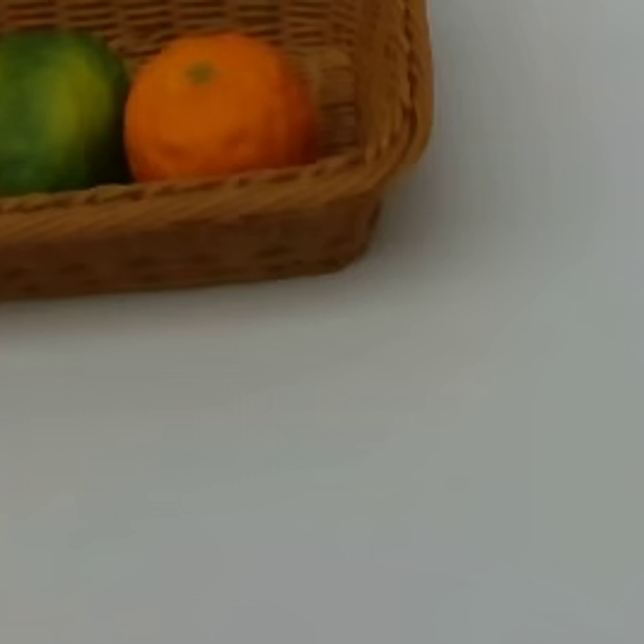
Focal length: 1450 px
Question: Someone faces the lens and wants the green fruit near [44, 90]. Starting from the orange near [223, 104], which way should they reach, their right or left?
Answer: Right

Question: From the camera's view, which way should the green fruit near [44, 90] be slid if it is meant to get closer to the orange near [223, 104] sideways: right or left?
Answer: Right

